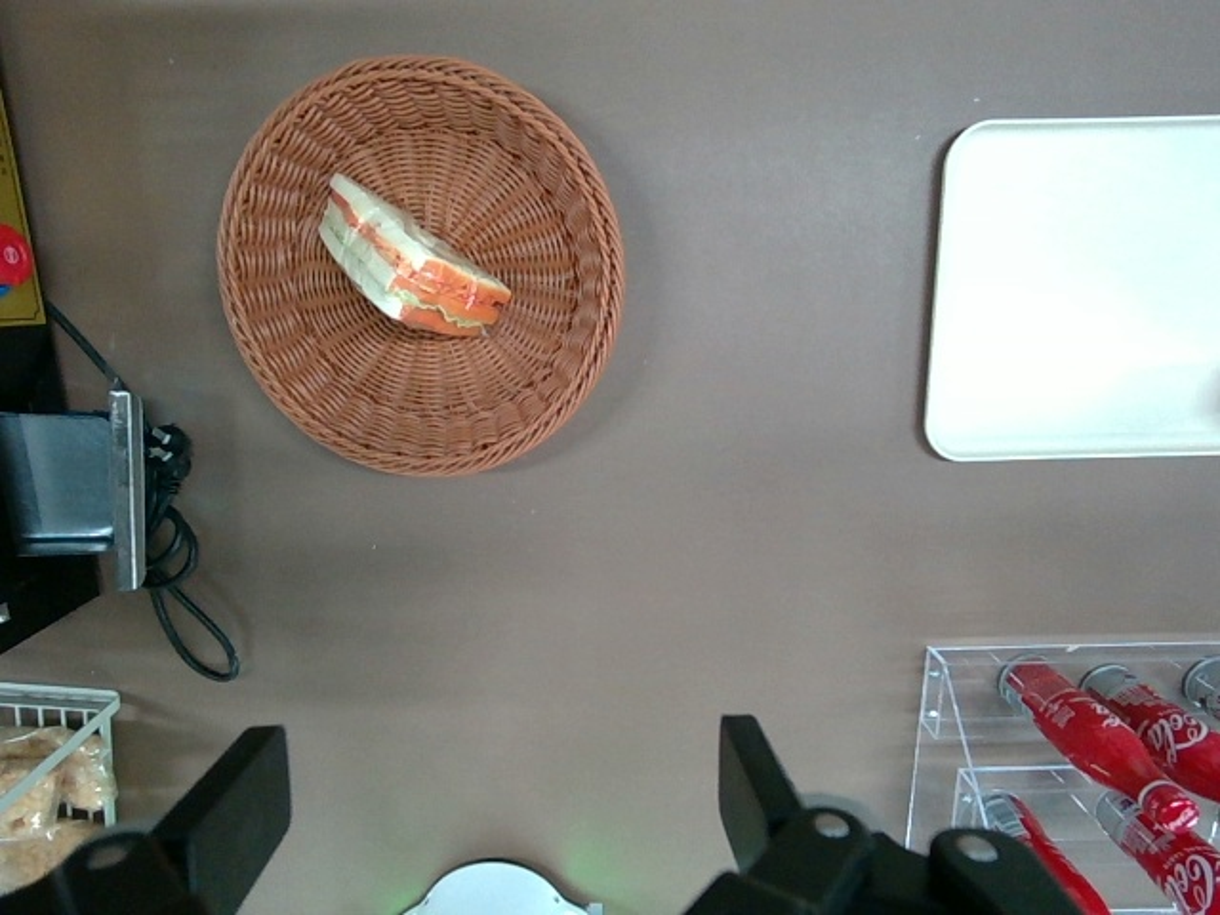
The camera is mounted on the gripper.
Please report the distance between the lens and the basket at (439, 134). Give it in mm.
548 millimetres.
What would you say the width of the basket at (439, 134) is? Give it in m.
0.29 metres.
